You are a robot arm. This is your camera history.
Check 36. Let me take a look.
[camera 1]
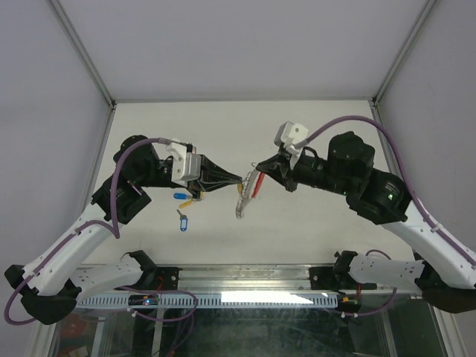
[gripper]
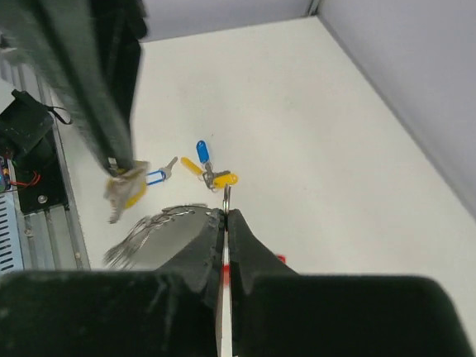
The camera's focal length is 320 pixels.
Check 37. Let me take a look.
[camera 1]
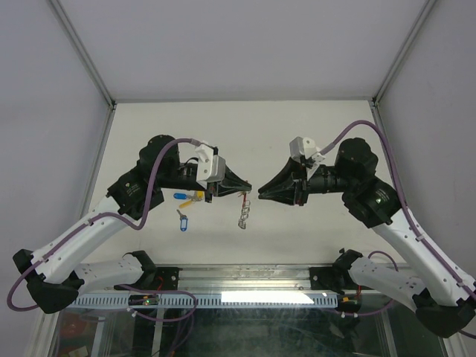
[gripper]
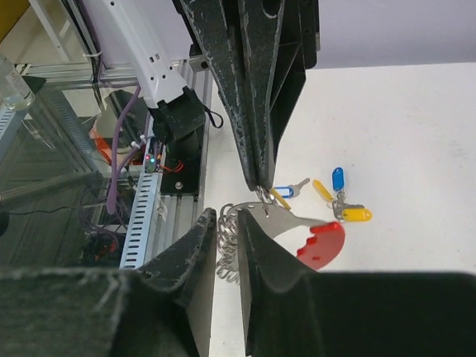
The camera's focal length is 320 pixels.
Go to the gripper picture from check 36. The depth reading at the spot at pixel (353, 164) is 66 cm.
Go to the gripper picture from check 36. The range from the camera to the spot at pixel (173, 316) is 3 cm.
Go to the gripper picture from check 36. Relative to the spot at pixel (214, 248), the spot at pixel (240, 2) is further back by 72 cm.
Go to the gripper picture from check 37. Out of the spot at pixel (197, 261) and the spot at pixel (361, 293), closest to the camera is the spot at pixel (361, 293).
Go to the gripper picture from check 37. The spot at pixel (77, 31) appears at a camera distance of 72 cm.
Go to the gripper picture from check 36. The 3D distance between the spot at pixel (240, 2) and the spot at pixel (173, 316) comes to 92 cm.
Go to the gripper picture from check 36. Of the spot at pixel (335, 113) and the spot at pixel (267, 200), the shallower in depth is the spot at pixel (267, 200).
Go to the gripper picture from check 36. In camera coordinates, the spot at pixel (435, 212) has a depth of 64 cm.
